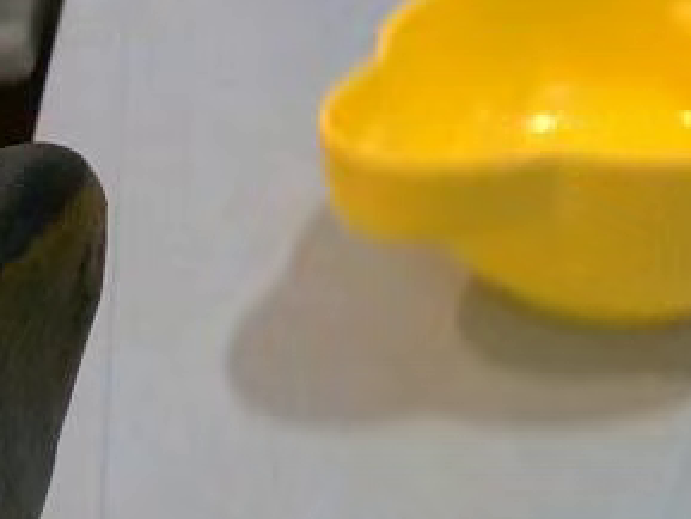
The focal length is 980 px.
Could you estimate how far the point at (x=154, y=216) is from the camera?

26.0 centimeters

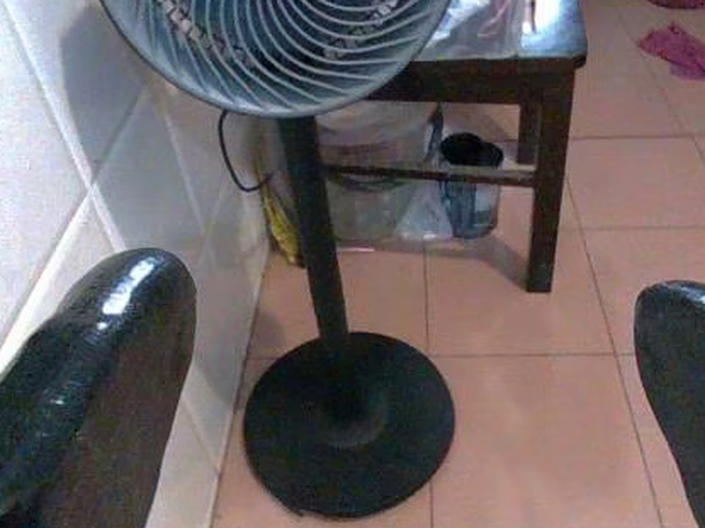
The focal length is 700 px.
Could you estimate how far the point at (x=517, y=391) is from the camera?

95.4 centimeters

